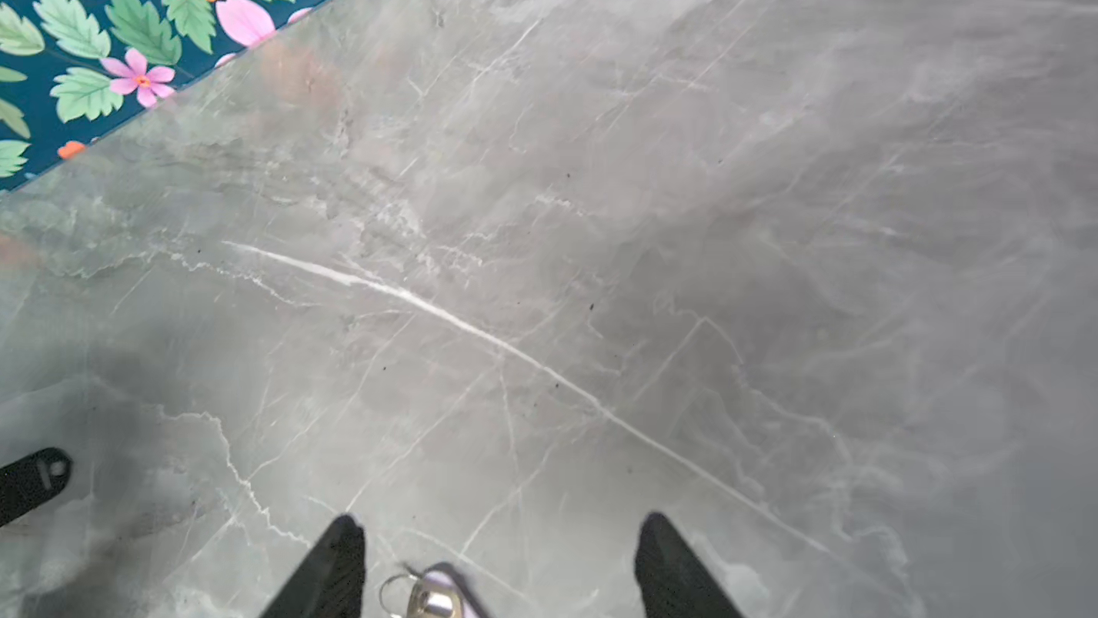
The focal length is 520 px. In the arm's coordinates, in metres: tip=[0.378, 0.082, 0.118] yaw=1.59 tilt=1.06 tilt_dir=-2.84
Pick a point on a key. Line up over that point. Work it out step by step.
Key: pixel (437, 610)
Going straight down, the gripper lands at: (630, 550)
Gap right in the image ≈ -0.072 m
Gap up in the image ≈ -0.018 m
Image right, in the arm's axes = (cos(yaw), sin(yaw)) = (cos(1.59), sin(1.59)) = (-0.019, 1.000)
Image up, in the arm's axes = (-sin(yaw), cos(yaw)) = (-1.000, -0.019)
Move = gap right * image right + gap up * image up = -0.072 * (-0.019, 1.000) + (-0.018) * (-1.000, -0.019) = (0.019, -0.072) m
New position = tip + move = (0.378, 0.082) + (0.019, -0.072) = (0.397, 0.010) m
Distance to move = sqrt(0.019^2 + (-0.072)^2) = 0.074 m
Lined up already (within 0.02 m)? 0.074 >= 0.02, so no
